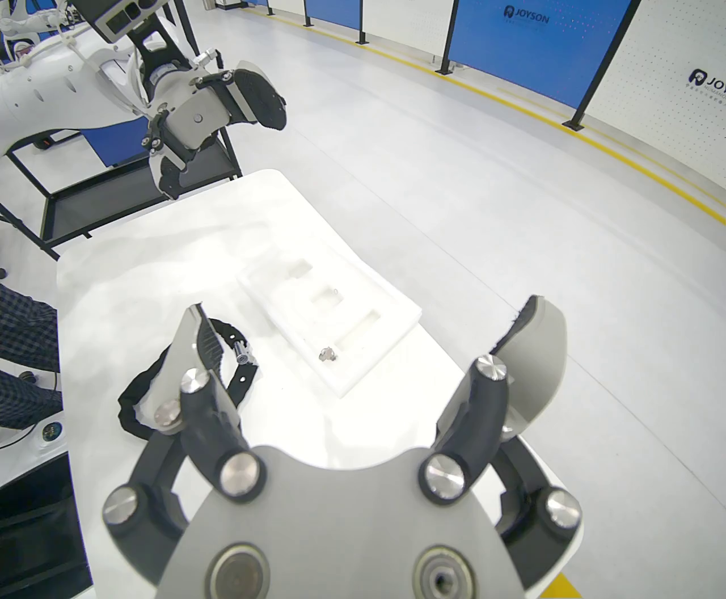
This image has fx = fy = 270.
Is the key at (326, 354) or the surface at (265, 42) the nearer one?
=> The key at (326, 354).
Can you tell me which is farther away, the surface at (89, 338) or the surface at (482, 104)?
=> The surface at (482, 104).
Tell me the distance between the camera and the surface at (621, 526). Use inches.
=> Around 30.4 inches.
What's the range from the camera to the surface at (126, 235)? Use inches.
=> Around 25.1 inches.
